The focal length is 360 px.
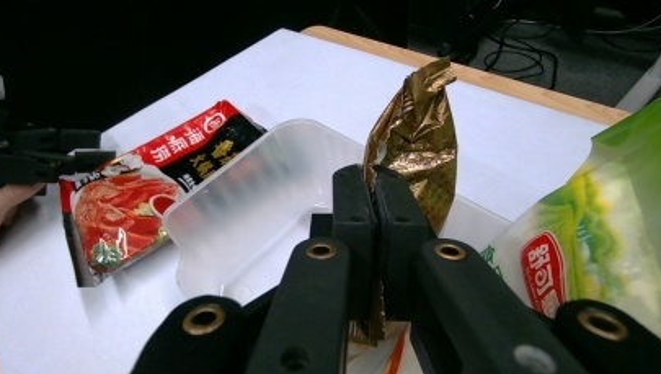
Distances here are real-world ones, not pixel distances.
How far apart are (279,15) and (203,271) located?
1.220 m

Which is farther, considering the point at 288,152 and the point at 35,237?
the point at 35,237

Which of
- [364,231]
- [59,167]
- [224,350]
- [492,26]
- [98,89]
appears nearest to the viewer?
[224,350]

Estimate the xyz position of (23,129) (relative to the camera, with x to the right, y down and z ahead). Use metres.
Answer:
(-0.331, -0.062, 0.383)

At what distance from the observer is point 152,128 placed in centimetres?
46.4

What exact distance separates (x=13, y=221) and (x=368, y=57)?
0.460 metres

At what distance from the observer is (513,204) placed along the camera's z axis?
28.9 centimetres

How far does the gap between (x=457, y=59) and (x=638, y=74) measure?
2.195ft

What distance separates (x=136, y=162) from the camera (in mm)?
375

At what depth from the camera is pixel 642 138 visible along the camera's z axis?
0.122m

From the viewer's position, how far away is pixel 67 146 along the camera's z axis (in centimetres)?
41.4

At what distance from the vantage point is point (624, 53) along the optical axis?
142.9 centimetres

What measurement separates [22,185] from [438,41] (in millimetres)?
1553

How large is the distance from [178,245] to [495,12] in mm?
1779

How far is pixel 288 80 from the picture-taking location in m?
0.476

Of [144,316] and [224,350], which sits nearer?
[224,350]

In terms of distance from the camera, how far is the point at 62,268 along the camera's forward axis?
0.334 m

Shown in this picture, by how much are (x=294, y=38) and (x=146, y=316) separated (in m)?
0.443

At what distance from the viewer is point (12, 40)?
747 millimetres

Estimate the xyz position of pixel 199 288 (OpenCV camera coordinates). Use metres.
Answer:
(-0.094, 0.073, 0.258)

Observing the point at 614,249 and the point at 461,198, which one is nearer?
the point at 614,249

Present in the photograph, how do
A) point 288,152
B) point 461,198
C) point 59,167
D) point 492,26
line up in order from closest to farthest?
point 461,198, point 288,152, point 59,167, point 492,26

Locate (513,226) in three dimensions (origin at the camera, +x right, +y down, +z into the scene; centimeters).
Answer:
(8.1, 1.7, 15.7)
